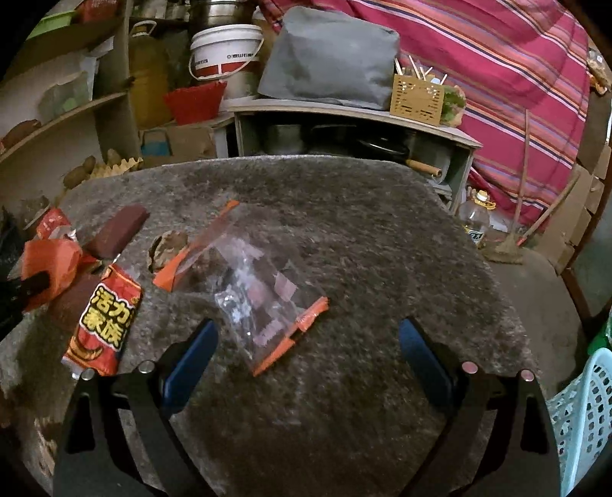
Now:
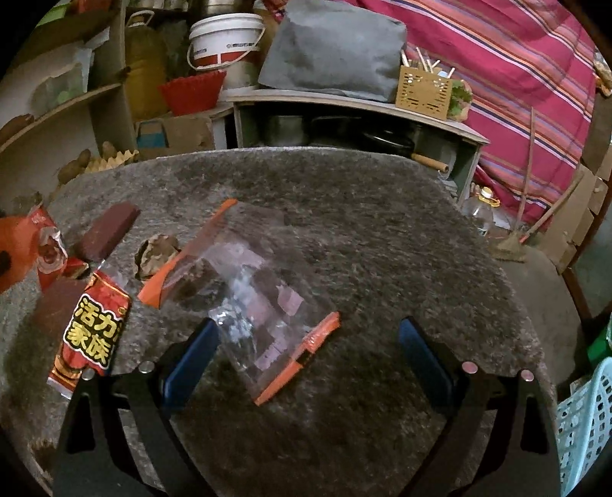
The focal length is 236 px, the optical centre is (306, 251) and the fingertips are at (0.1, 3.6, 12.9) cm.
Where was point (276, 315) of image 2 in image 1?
[273, 298]
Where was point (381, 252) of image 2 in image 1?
[368, 247]
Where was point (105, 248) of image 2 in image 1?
[117, 246]
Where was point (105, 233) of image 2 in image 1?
[117, 232]
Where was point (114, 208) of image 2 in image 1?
[125, 210]
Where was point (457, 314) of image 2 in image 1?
[438, 301]
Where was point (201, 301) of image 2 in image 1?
[208, 287]
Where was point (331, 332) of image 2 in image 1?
[320, 314]
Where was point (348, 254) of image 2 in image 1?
[337, 249]
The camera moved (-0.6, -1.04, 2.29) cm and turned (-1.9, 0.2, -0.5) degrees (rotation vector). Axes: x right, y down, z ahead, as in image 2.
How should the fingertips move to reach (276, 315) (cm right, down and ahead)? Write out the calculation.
Same point in image 1: (273, 298)
Lens distortion: small
Without the rotation = (273, 298) rotated by (1.9, -0.2, 0.5) degrees = (272, 290)
Shift in y = 290 - 315 = -25 px
Pixels from centre = 290 - 251 = 39 px
Depth = (focal length * move down - pixels from centre * move ahead) / shift = (236 * (-1.04) - 39 * 2.29) / (-25) = (-245.44 - 89.31) / (-25) = -334.75 / (-25) = 13.4 cm
Right of the camera ~ -1.8 cm
Down from the camera ~ 3.8 cm
From the fingertips = (right, down, depth) - fingertips = (-1.8, 3.8, 13.4) - (0.1, 3.6, 12.9) = (-1.9, 0.2, 0.5) cm
Is that point where the fingertips would close? yes
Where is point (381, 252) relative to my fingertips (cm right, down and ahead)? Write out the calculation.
Same point in image 1: (368, 247)
Lens distortion: too large to triangulate
Depth by eye ~ 18.3 cm
Right of the camera ~ 6.0 cm
Down from the camera ~ 0.1 cm
From the fingertips = (right, down, depth) - fingertips = (6.0, 0.1, 18.3) - (0.1, 3.6, 12.9) = (5.9, -3.5, 5.4) cm
Is that point where the fingertips would close? no
